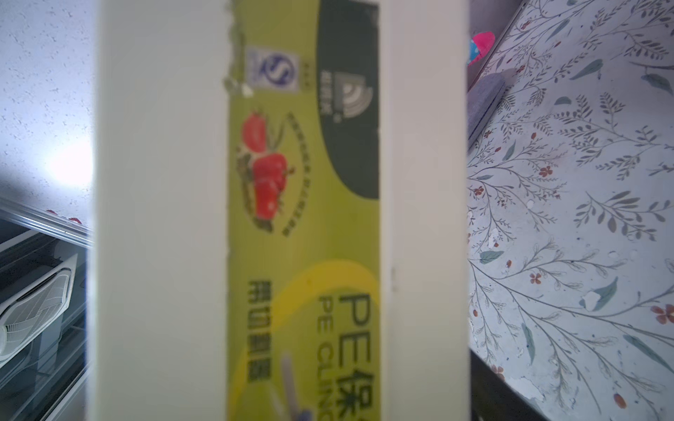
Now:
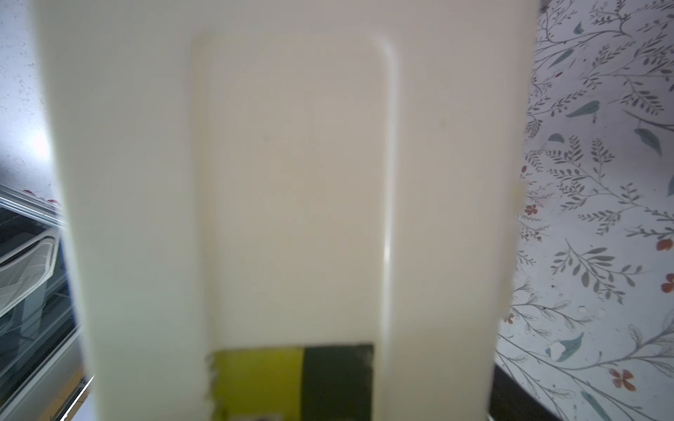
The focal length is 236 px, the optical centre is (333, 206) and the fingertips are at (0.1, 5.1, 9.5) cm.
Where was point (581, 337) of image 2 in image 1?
[615, 282]
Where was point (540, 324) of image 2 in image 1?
[569, 278]
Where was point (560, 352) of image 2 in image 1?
[595, 301]
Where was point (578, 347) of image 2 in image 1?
[614, 292]
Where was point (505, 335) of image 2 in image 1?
[534, 296]
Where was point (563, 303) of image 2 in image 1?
[592, 253]
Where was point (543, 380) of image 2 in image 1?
[581, 332]
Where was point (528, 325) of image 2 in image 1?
[557, 282]
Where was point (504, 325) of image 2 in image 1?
[532, 287]
